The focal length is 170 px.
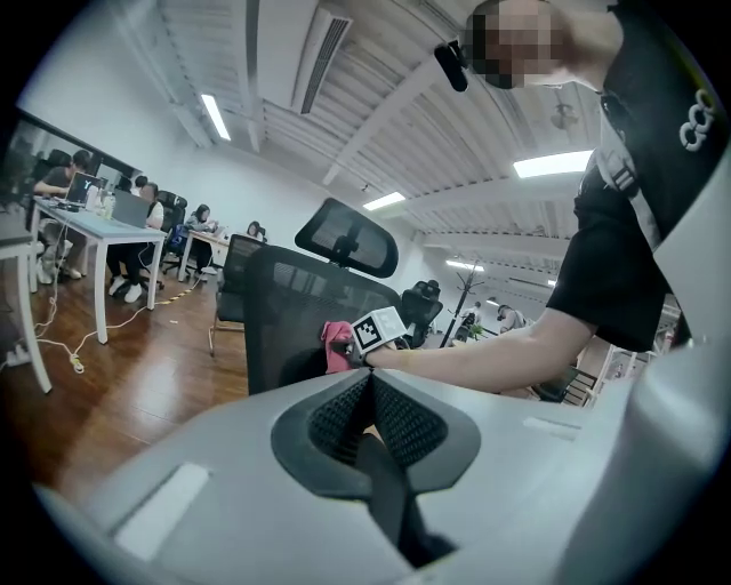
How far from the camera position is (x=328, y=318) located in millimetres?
448

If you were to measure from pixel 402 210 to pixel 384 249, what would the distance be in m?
3.503

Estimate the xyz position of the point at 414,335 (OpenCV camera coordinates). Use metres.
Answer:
(0.544, 0.570, 2.031)

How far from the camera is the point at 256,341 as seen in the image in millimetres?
318

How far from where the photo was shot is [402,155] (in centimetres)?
221.7

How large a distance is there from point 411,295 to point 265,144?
4.218 metres

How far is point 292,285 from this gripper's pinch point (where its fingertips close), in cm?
33.9

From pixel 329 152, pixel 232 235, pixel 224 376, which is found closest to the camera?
pixel 224 376

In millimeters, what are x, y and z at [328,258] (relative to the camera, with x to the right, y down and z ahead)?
(-118, -87, 487)

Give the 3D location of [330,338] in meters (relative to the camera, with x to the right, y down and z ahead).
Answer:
(-0.099, 0.128, 0.426)

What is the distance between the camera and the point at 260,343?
323mm

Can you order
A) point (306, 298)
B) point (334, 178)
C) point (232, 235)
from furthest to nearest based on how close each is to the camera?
point (334, 178)
point (232, 235)
point (306, 298)

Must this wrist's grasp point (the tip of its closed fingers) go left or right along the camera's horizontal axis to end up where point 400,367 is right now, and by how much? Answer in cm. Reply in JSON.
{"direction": "right", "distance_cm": 4.6}

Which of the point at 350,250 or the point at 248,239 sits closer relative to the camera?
the point at 350,250

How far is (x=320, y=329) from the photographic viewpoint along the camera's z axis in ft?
1.399

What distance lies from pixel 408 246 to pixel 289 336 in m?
4.800

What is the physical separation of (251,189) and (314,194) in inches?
53.55

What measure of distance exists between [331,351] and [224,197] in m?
4.165

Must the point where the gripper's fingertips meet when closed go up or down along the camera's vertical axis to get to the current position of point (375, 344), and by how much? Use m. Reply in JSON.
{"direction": "down", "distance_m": 0.051}

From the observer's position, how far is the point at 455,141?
155.8 cm

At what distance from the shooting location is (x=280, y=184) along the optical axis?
3128mm

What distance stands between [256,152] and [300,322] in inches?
170.93

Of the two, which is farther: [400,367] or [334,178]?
[334,178]

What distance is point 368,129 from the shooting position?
1.664m

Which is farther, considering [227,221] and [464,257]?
[464,257]

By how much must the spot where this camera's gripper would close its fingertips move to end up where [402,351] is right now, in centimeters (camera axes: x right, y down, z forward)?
(5.3, 6.2, 19.5)

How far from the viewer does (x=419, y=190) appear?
297.4 cm
